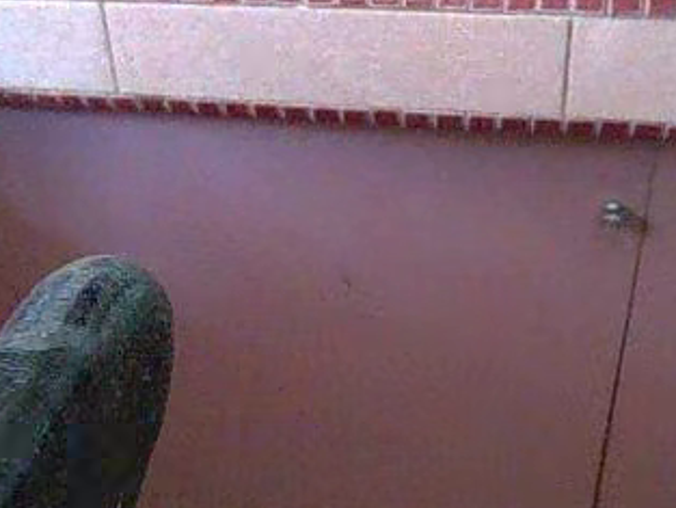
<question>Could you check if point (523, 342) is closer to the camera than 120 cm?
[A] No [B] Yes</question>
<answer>B</answer>
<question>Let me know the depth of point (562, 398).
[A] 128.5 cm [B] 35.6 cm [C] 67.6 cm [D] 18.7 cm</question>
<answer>C</answer>
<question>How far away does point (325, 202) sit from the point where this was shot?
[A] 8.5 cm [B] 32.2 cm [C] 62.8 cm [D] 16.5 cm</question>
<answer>C</answer>
